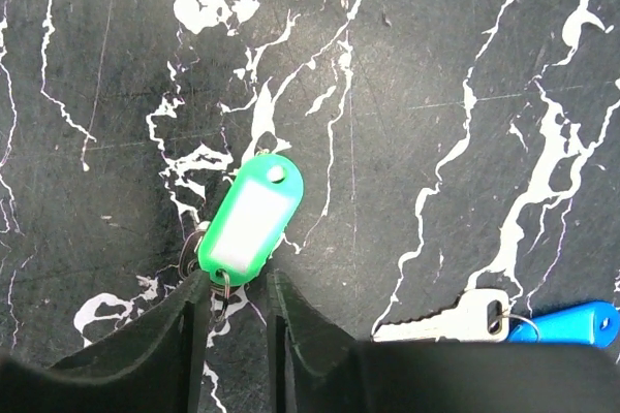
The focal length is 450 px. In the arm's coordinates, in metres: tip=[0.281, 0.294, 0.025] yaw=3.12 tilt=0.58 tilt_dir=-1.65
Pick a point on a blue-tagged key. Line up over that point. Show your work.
Blue-tagged key: at (585, 323)
Spot straight below the gripper: (235, 277)
Error right in the image: about 0.137 m
Error up in the image: about -0.026 m
Image right, in the arm's axes = (cos(yaw), sin(yaw)) = (cos(3.12), sin(3.12)) = (-1.000, 0.022)
Image up, in the arm's axes = (-sin(yaw), cos(yaw)) = (-0.022, -1.000)
Move = error right * image right + error up * image up = 0.137 * (-1.000, 0.022) + (-0.026) * (-0.022, -1.000) = (-0.136, 0.029) m
Target = tip + move = (0.281, 0.294) + (-0.136, 0.029) = (0.145, 0.323) m
Length of the move = sqrt((-0.136)^2 + 0.029^2) = 0.139 m
Lined up already (within 0.02 m)? 0.139 >= 0.02, so no
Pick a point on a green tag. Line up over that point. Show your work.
Green tag: at (262, 197)
Spot straight below the gripper: (235, 277)
Error right in the image: about 0.009 m
Error up in the image: about 0.027 m
Image right, in the arm's axes = (cos(yaw), sin(yaw)) = (cos(3.12), sin(3.12)) = (-1.000, 0.022)
Image up, in the arm's axes = (-sin(yaw), cos(yaw)) = (-0.022, -1.000)
Move = error right * image right + error up * image up = 0.009 * (-1.000, 0.022) + 0.027 * (-0.022, -1.000) = (-0.010, -0.027) m
Target = tip + move = (0.281, 0.294) + (-0.010, -0.027) = (0.271, 0.267) m
Length of the move = sqrt((-0.010)^2 + (-0.027)^2) = 0.029 m
Lined up already (within 0.02 m)? 0.029 >= 0.02, so no
